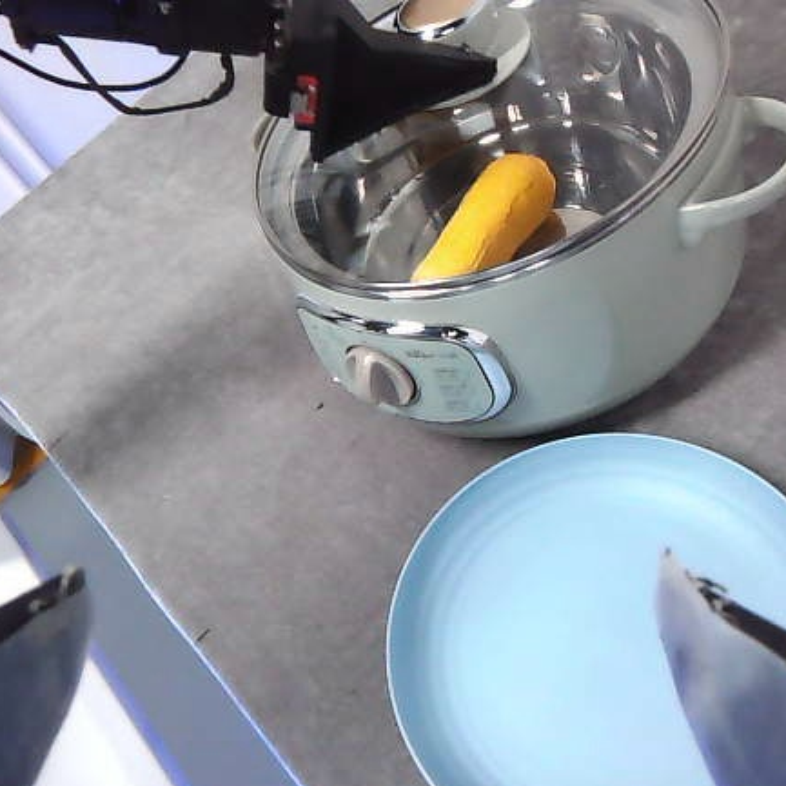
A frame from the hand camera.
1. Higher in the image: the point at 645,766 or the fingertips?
the fingertips
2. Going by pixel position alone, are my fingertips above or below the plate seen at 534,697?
above
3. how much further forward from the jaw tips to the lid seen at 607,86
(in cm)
about 37.3 cm
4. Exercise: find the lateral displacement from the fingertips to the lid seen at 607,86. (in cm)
right by 12.4 cm
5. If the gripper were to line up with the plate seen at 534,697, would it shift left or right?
right
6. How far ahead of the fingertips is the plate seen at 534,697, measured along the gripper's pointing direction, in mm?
about 190 mm
